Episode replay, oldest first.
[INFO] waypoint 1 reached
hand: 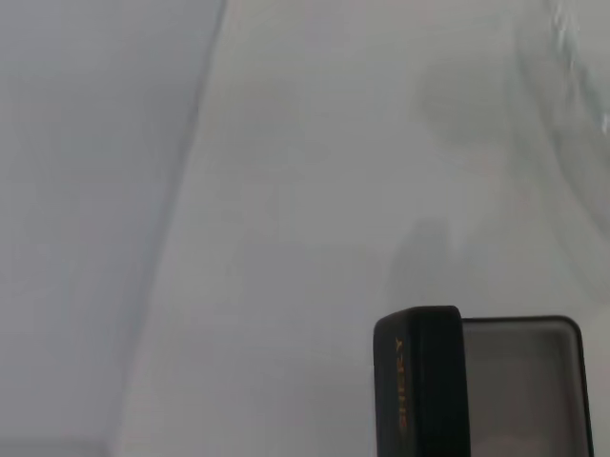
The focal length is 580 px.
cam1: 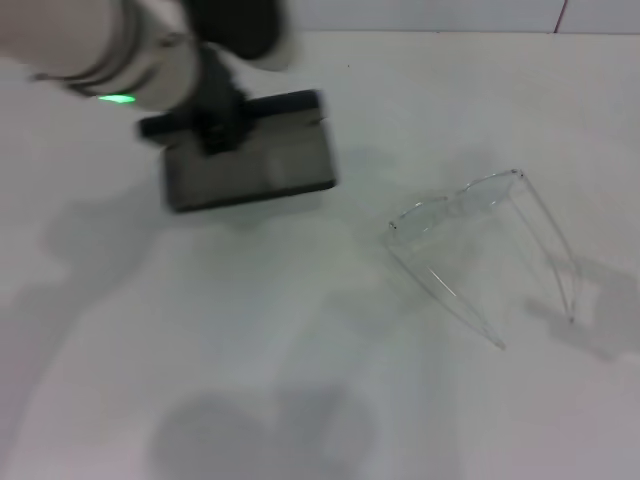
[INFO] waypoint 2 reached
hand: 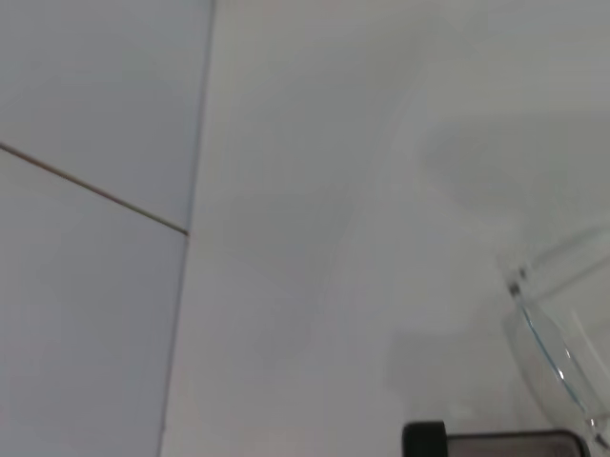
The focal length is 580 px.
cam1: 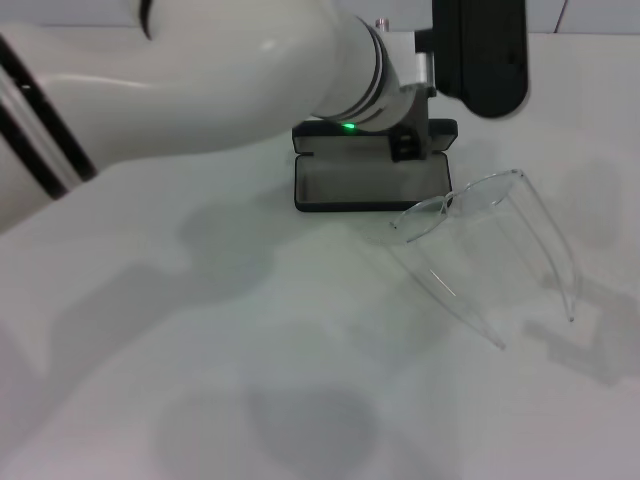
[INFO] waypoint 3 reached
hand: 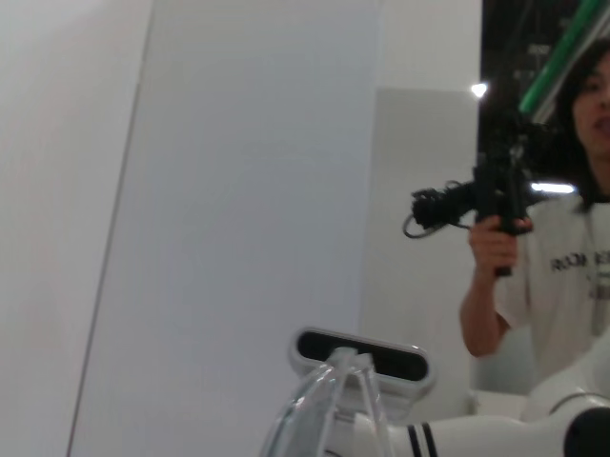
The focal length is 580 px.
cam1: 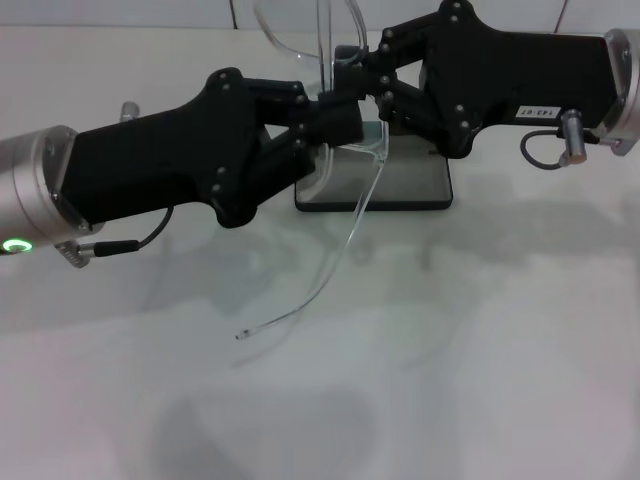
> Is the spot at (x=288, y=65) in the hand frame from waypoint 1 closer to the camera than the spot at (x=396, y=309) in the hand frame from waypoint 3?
yes
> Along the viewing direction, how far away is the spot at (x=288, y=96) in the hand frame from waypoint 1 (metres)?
0.398 m
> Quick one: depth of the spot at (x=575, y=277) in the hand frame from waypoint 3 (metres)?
1.087 m
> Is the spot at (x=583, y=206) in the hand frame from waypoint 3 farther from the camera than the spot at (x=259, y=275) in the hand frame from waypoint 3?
yes
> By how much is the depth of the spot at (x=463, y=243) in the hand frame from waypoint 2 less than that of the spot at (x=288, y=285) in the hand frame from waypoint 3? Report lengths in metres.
0.540 m
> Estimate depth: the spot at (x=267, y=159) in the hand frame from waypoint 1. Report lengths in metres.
0.388 m
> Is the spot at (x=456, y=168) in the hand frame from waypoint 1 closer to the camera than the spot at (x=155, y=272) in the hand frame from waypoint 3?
yes
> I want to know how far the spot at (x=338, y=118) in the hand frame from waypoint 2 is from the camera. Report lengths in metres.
0.422 m
